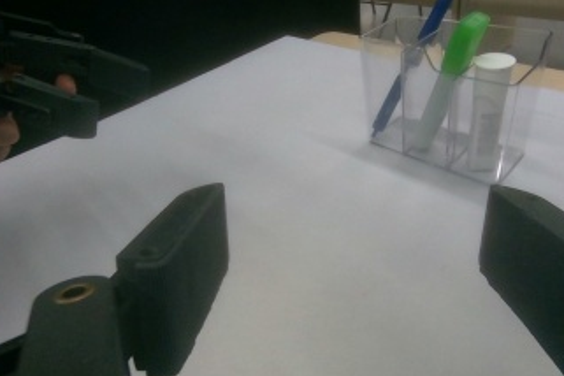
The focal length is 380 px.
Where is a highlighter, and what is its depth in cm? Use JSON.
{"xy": [468, 34], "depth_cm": 25.2}
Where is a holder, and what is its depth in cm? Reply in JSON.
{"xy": [450, 120], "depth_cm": 28.6}
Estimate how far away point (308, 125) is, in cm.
40.7
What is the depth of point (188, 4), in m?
0.875
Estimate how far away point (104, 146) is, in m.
0.430
